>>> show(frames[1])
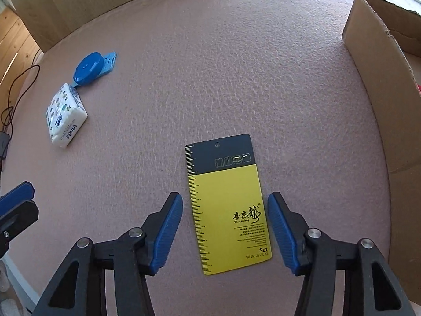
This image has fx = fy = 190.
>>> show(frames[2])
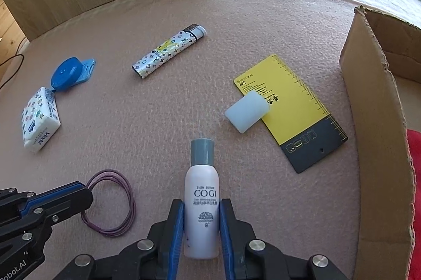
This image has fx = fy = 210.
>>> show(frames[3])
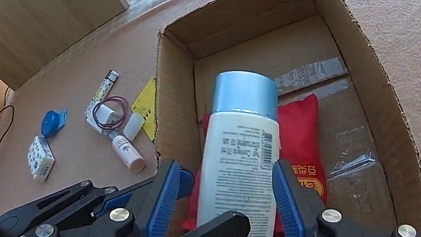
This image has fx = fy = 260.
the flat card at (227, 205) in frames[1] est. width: 50 mm
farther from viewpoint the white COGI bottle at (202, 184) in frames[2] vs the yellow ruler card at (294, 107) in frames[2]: the yellow ruler card
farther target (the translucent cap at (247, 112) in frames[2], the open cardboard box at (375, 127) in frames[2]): the translucent cap
